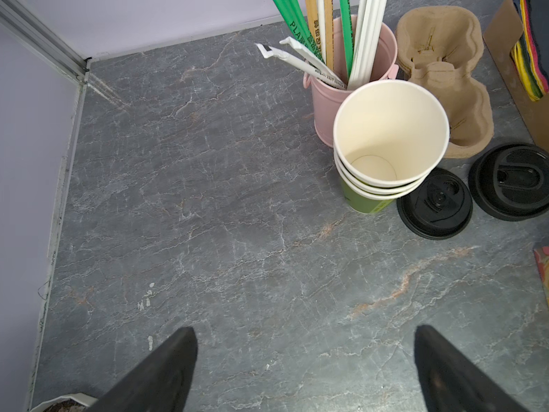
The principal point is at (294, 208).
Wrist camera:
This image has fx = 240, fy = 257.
Question: To reach the black lid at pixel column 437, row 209, what x, y, z offset in inches should be added to the fingertip position? Axes are the camera's: x right, y down, z forward.
Answer: (6.6, -1.9, 7.7)

Question: If the gripper had to move its fingertip point to the brown cup carrier, what x, y, z displacement in inches along the camera axes (x right, y down, z forward) would that be?
Answer: (8.0, -11.1, 9.8)

